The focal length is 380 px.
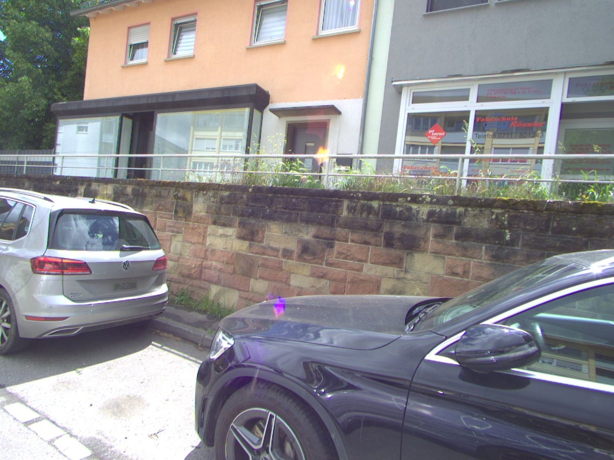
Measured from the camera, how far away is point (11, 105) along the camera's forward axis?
44.6ft

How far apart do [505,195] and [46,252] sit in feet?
15.2

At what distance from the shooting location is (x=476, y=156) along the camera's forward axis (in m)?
4.19

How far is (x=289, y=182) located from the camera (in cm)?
534

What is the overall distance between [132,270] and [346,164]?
594 cm

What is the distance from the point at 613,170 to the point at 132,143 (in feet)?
40.5

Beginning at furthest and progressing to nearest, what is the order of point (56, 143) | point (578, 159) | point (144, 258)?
point (56, 143) > point (144, 258) > point (578, 159)

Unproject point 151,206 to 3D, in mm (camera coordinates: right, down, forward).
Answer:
(-2609, -383, 6223)

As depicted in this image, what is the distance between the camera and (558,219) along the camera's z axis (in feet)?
11.9

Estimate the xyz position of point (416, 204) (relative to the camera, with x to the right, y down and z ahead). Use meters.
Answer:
(1.20, -0.27, 4.29)

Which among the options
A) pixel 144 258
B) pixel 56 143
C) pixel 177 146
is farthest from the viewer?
pixel 56 143

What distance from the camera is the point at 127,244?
394 cm

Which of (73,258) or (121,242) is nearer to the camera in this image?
(73,258)

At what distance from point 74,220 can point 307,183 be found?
9.30 feet

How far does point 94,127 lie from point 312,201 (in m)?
10.5

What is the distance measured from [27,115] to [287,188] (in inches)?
534

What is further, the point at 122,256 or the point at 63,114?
the point at 63,114

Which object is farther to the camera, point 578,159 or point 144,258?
point 144,258

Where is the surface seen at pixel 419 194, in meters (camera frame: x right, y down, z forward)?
(1.32, -0.40, 4.54)

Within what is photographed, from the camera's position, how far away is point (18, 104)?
45.3ft

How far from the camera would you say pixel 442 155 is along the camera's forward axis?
4354mm

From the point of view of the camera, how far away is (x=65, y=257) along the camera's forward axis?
11.4 feet

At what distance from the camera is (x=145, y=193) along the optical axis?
6331 millimetres
